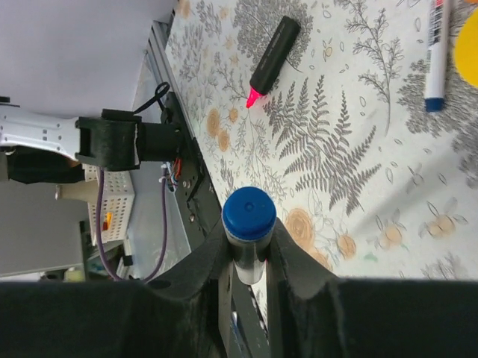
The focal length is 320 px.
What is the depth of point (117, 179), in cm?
82.3
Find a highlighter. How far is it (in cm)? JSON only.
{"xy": [287, 31], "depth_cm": 29.7}
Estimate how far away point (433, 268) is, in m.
0.201
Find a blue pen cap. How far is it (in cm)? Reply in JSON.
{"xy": [249, 215], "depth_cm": 9.5}
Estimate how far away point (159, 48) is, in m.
0.645
